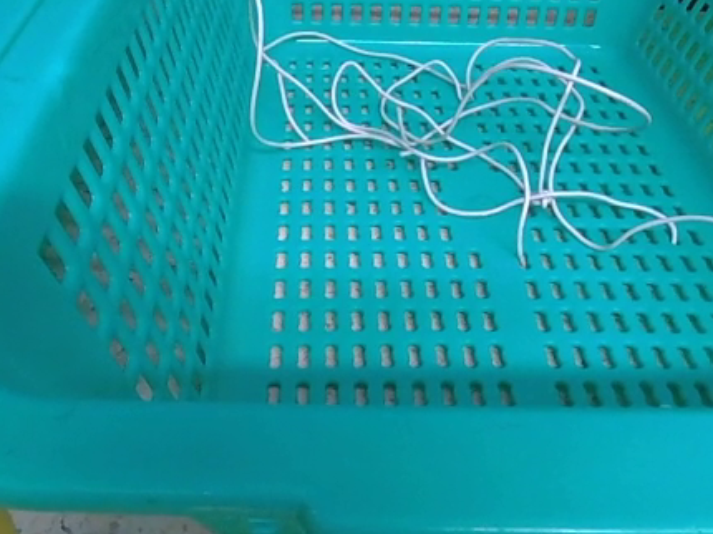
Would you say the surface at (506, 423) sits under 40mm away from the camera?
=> No.
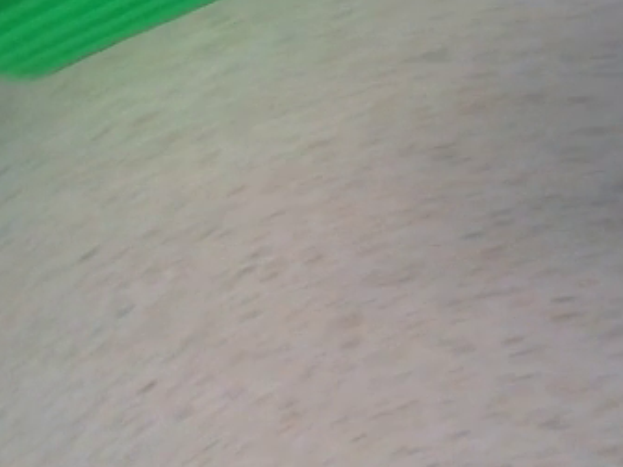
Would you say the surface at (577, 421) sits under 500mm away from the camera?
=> Yes.
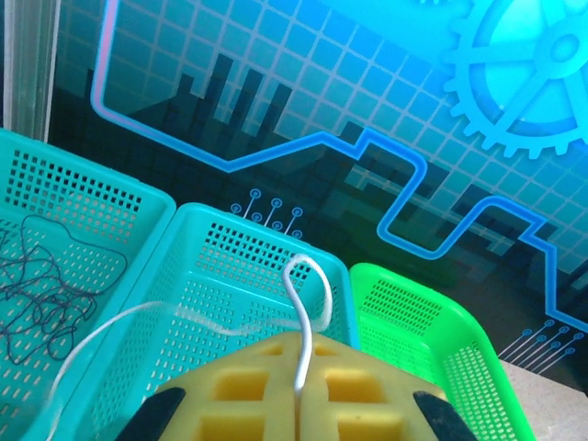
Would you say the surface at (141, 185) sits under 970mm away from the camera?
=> Yes.
